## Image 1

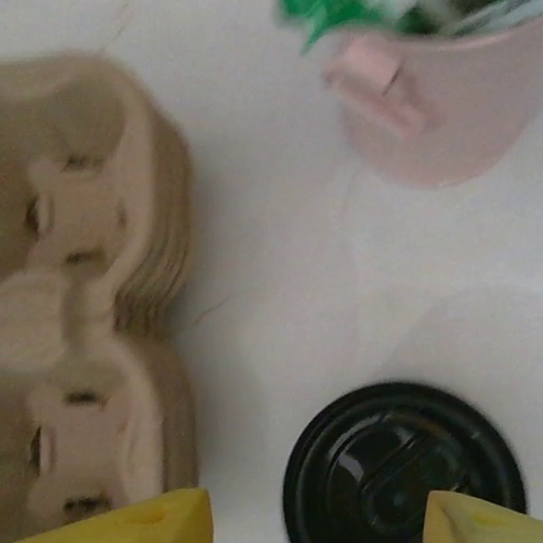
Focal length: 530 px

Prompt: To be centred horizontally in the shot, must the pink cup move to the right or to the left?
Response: left

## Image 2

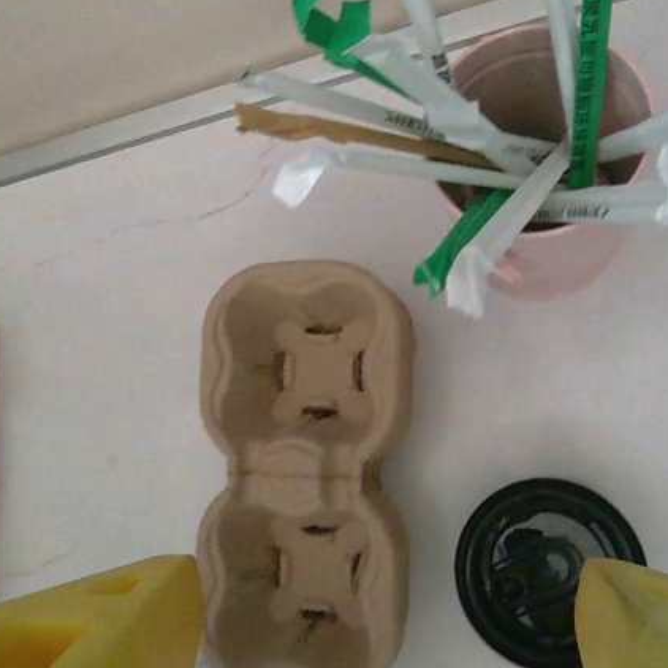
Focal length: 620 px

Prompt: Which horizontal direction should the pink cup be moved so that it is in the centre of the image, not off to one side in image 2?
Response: left

